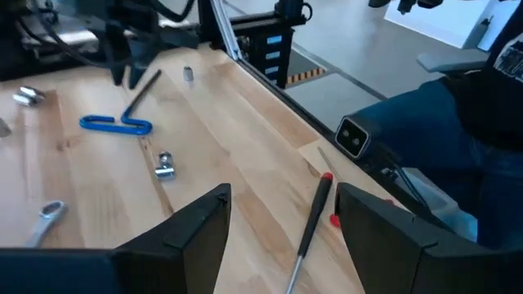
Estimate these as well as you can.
[request] Moving a pointer leftward across the image, is the black screwdriver at (325, 182) reached after the blue-handled hex key at (139, 126)?
[A] yes
[B] no
[reply] B
[request] Which side of the black screwdriver at (325, 182), left or right in the camera view, faces away from the blue-handled hex key at (139, 126)?
[A] right
[B] left
[reply] A
[request] Would shifting the gripper to the right, as the camera sees it, shrink its sideways misalignment with the silver wrench at (53, 211)?
[A] no
[B] yes
[reply] A
